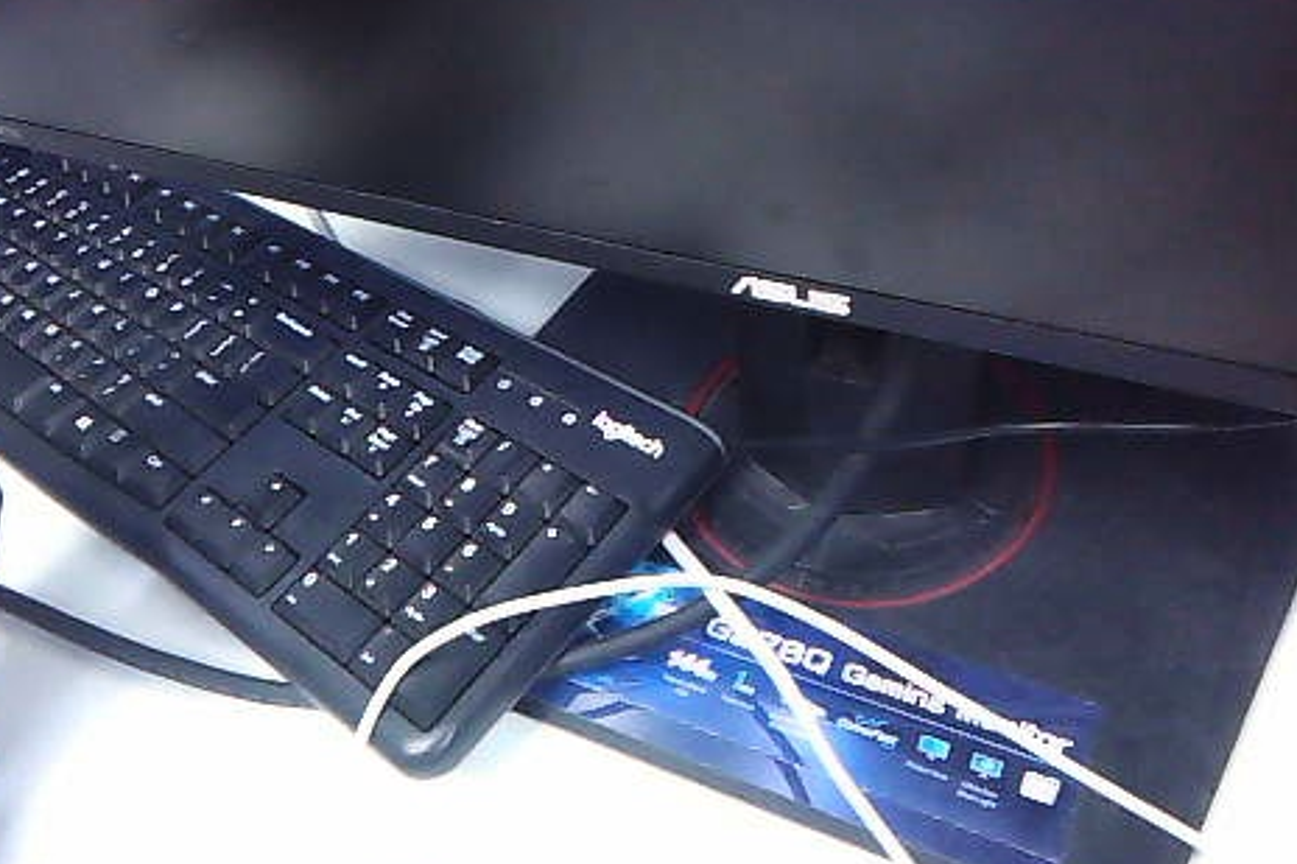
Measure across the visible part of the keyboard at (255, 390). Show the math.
Real span ≈ 15.2 cm
Opposite edges: (131, 549), (360, 256)
Span in the image = √((360 - 131)² + (549 - 256)²) = 372 px
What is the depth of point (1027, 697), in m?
0.38
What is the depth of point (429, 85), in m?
0.31
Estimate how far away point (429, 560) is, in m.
0.41
